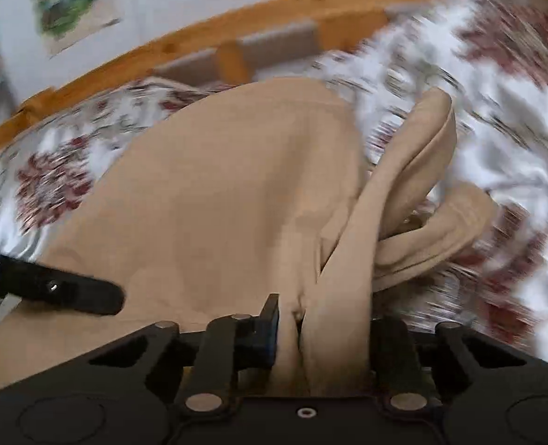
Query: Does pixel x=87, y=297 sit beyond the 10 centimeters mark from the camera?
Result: Yep.
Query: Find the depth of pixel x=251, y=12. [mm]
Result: Pixel x=251, y=12 sits about 521 millimeters away.
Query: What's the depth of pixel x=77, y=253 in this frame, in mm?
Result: Depth: 180 millimeters.
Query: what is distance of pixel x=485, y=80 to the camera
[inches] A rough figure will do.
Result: About 10 inches.
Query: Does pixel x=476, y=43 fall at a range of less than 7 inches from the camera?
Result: Nope.
